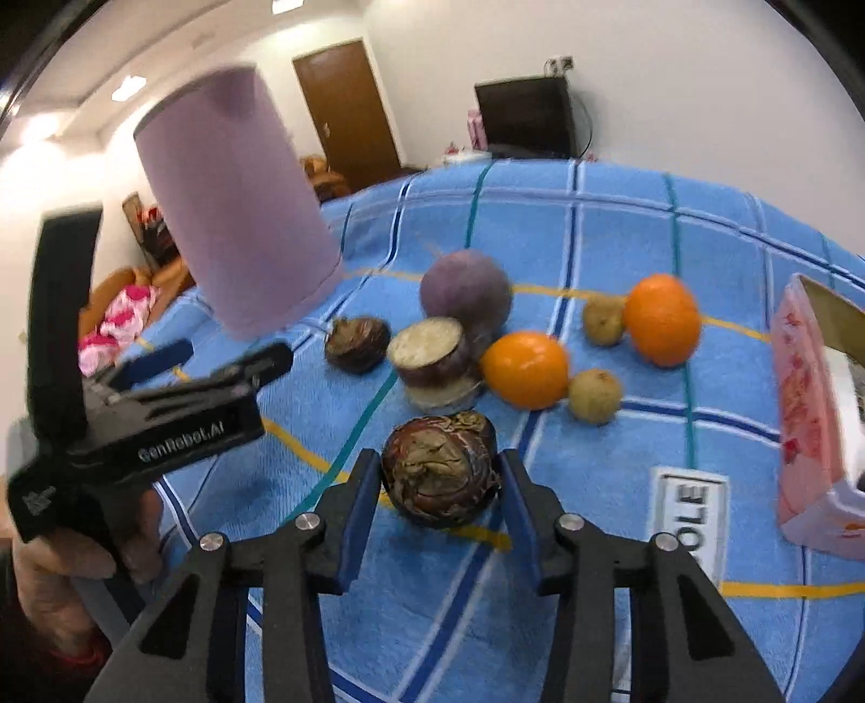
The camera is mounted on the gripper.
> Which of the TV near column 527, row 115 or the orange near column 524, row 367 could a straight wire from the camera reach only using the longer length?
the TV
> A graduated filter darkens the photo progressively toward its top edge. Which of the orange near column 524, row 367 or the TV near column 527, row 115 gets darkened more?
the TV
> Which is safer from a crop that removes the bottom part of the photo, the TV near column 527, row 115 or the orange near column 524, row 367?
the TV
> With fake shallow focus locked on the nearest part of the scene, which of the orange near column 524, row 367 or the TV near column 527, row 115 would look softer?
the TV
